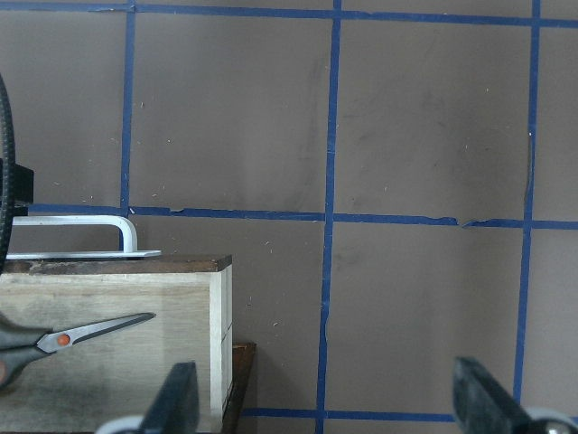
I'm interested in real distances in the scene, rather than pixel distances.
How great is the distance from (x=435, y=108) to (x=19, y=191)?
0.43m

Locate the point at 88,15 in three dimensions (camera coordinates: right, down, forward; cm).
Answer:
(-23.7, -23.8, 49.2)

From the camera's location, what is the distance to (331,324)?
505 mm

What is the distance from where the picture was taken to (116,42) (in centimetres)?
49.3

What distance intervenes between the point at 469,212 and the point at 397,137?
0.404 ft

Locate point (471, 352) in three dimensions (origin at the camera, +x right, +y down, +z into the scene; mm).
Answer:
(220, 162, 506)

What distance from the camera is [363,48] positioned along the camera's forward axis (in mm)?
494

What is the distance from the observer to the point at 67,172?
498 millimetres

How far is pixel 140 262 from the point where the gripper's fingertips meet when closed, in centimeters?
23.9

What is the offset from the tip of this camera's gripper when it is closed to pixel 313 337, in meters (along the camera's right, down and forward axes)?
(0.016, 0.086, 0.345)

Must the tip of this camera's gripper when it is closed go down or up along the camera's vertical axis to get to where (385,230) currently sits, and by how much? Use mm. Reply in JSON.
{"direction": "up", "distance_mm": 44}

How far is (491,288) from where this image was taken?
50.4cm

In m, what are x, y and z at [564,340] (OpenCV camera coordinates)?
(0.332, 0.148, 0.506)

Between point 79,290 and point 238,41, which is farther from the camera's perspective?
point 238,41

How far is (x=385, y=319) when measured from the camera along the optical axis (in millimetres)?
505

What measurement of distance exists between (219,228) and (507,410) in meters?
0.42

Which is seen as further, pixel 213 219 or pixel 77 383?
pixel 213 219

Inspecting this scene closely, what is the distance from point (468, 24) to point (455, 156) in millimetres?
156

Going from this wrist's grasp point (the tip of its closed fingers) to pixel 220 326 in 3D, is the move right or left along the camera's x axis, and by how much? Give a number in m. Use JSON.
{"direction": "left", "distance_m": 0.067}

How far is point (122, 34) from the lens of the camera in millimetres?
493

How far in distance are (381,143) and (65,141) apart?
0.38 metres

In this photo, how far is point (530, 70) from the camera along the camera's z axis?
1.629 feet

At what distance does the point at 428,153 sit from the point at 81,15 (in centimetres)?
44.1

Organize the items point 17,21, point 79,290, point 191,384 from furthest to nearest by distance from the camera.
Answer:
1. point 17,21
2. point 79,290
3. point 191,384

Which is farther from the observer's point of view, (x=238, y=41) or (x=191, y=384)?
(x=238, y=41)

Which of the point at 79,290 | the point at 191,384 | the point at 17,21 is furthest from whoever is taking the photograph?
the point at 17,21

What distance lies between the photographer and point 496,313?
50.5 cm
